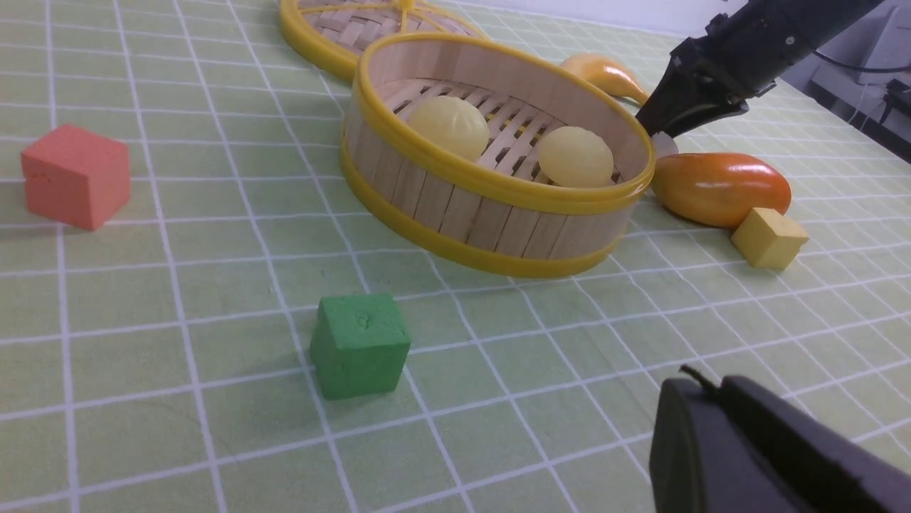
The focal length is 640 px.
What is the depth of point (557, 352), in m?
0.359
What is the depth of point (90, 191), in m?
0.310
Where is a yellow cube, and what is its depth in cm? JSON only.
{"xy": [770, 237], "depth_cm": 48.7}
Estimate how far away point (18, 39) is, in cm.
43.8
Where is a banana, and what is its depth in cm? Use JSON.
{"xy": [593, 66], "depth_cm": 66.2}
